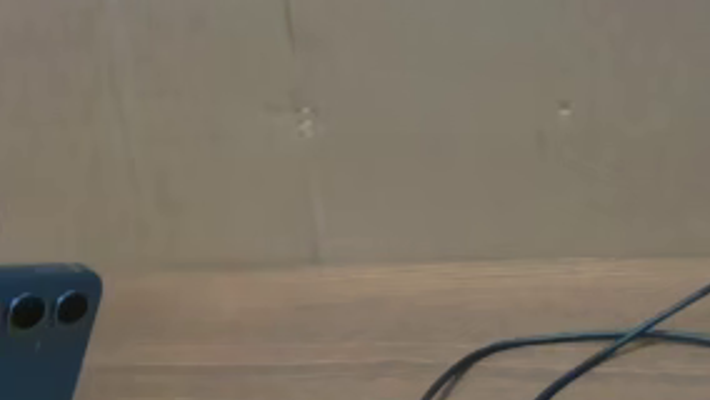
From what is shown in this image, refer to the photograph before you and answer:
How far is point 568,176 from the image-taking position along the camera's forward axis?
595 millimetres

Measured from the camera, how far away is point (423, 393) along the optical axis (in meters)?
0.458

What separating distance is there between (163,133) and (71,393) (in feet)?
1.291

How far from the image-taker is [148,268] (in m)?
0.689

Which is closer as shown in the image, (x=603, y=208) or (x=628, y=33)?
(x=628, y=33)

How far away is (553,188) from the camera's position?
0.601 metres

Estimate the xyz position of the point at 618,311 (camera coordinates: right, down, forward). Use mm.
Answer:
(172, 73, 523)

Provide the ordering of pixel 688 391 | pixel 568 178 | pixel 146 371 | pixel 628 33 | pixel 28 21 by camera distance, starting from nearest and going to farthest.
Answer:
pixel 688 391 < pixel 146 371 < pixel 628 33 < pixel 568 178 < pixel 28 21

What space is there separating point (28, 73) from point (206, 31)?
6.15 inches

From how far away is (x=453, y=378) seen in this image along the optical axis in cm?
46.9

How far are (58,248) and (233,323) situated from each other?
0.222 meters

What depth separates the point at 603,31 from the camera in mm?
562

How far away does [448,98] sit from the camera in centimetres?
59.8

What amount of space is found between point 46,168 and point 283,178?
0.205 metres

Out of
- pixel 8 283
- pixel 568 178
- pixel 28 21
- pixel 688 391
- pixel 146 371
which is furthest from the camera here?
pixel 28 21

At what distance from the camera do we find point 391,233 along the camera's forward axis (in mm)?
637

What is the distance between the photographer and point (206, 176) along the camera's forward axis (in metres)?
0.655

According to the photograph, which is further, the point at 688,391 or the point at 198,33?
the point at 198,33

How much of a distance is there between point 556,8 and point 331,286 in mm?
253

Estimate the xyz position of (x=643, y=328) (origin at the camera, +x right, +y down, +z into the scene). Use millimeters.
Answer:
(176, 79, 487)

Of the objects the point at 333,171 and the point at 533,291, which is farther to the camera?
the point at 333,171

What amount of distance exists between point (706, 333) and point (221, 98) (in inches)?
15.09

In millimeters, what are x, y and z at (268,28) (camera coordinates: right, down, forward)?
(-63, -123, 610)
